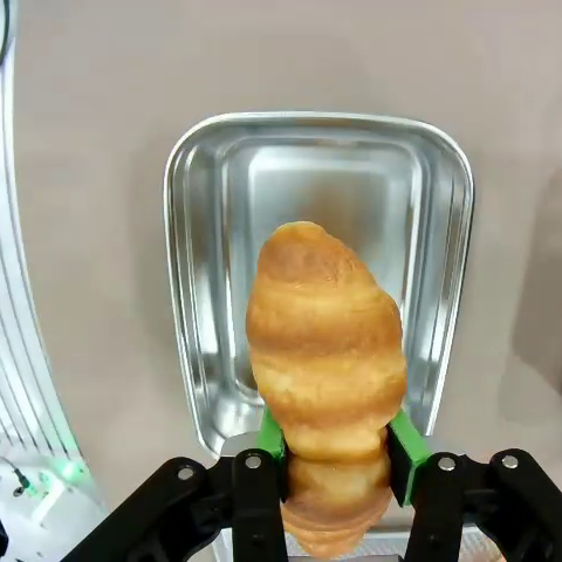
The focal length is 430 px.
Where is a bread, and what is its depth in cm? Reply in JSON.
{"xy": [323, 327], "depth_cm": 10.7}
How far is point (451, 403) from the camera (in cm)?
27.4
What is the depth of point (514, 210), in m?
0.224
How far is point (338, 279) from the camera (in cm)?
10.9
